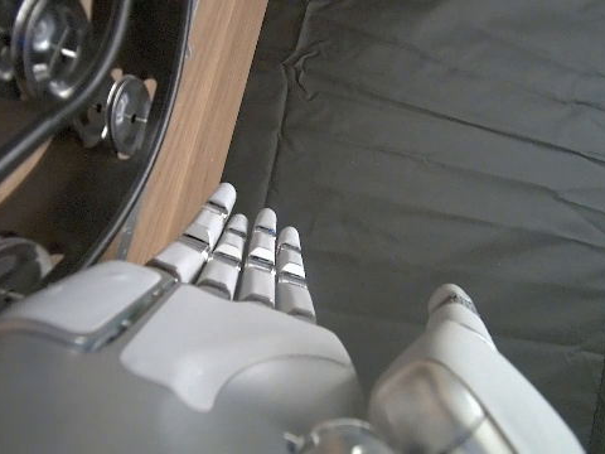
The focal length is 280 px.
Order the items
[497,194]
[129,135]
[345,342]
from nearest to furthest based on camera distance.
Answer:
[129,135] → [345,342] → [497,194]

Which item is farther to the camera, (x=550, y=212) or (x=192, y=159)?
(x=550, y=212)

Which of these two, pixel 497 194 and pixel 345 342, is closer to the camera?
pixel 345 342

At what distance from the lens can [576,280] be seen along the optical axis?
588 mm

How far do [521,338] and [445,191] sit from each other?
0.311 metres

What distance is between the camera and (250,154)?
506mm

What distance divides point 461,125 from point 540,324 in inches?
15.74

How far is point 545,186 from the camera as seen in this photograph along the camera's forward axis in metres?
0.586

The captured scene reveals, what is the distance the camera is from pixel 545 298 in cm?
57.6

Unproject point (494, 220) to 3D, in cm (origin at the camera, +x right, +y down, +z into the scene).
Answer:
(37.8, -1.2, 56.7)

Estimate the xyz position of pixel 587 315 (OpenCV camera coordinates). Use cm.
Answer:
(58.4, 16.9, 58.9)

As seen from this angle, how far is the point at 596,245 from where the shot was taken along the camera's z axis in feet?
1.960

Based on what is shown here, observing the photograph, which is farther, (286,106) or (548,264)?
(548,264)

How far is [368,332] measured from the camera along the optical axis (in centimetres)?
51.9

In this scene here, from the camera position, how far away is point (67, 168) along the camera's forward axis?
12.5 centimetres

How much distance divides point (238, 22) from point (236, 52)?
0.034 metres

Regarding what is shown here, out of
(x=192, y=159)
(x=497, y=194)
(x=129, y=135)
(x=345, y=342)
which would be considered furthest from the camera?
(x=497, y=194)

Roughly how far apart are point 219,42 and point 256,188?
219mm

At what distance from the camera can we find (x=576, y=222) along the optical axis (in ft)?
1.945

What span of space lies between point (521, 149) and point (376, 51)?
343mm

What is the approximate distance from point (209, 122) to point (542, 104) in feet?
2.164

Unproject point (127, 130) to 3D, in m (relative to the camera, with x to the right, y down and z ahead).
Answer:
(-0.084, -0.043, 0.133)

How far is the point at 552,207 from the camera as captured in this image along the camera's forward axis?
58.7 cm
